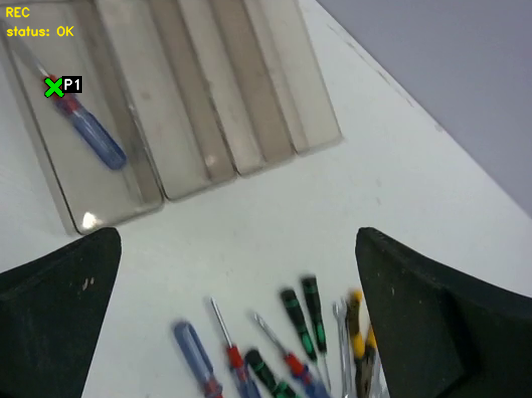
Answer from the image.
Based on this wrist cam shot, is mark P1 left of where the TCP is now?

yes

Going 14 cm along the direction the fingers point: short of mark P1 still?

yes

